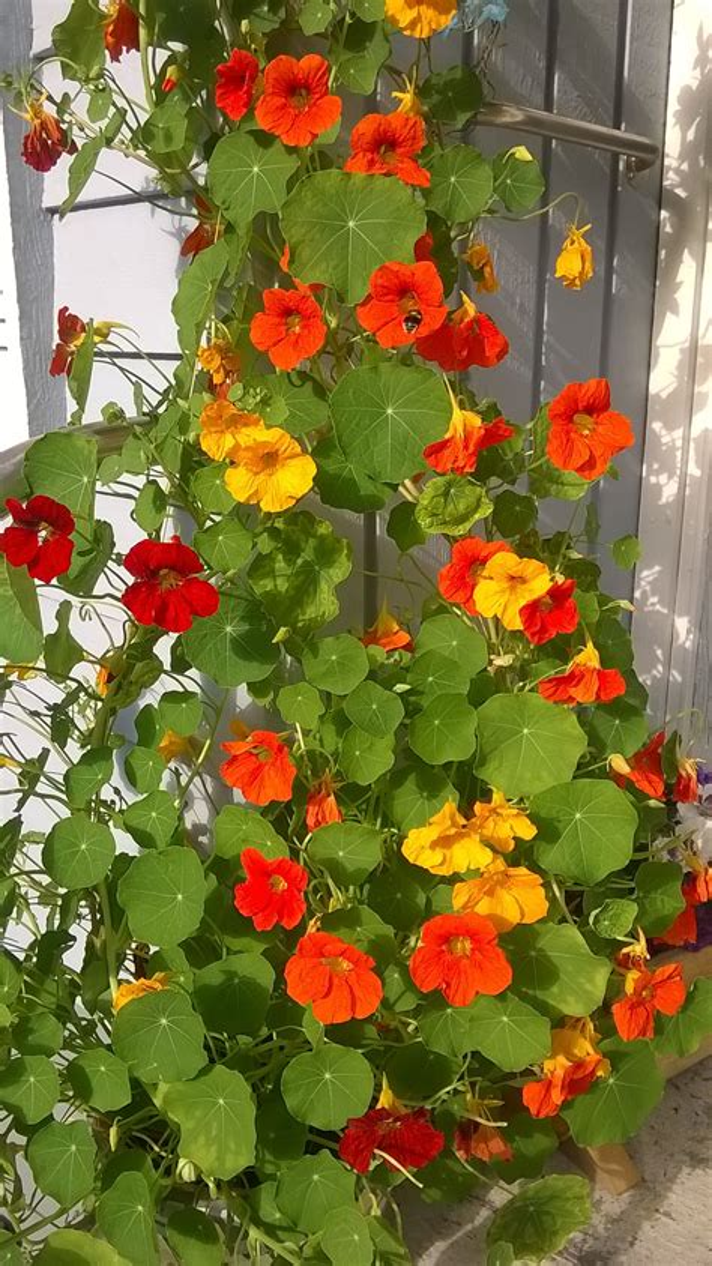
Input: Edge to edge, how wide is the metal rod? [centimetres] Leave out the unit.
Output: 1.7
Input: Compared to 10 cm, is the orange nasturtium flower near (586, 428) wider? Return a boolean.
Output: False
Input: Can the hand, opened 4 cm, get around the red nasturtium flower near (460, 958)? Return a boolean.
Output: False
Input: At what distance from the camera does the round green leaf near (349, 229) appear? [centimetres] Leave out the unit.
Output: 91.6
